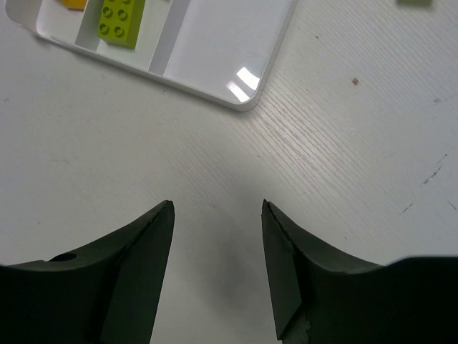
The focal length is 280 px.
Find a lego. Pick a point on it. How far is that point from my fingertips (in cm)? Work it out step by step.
Where the fingertips would meet: pixel (217, 207), depth ≈ 14.9 cm
Lego: pixel (122, 14), depth ≈ 27.0 cm
Ahead = object depth − fingertip depth = 27.0 − 14.9 = 12.1 cm
Right of the fingertips ≈ -9.8 cm
Down from the fingertips ≈ -17.3 cm
Distance = √(ahead² + right² + down²) = √(12.1² + (-9.8)² + (-17.3)²) = 23.3 cm
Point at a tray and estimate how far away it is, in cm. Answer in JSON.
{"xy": [212, 49], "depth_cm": 27.7}
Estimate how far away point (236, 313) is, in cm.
28.7
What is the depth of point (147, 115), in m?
0.29
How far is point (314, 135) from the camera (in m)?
0.27
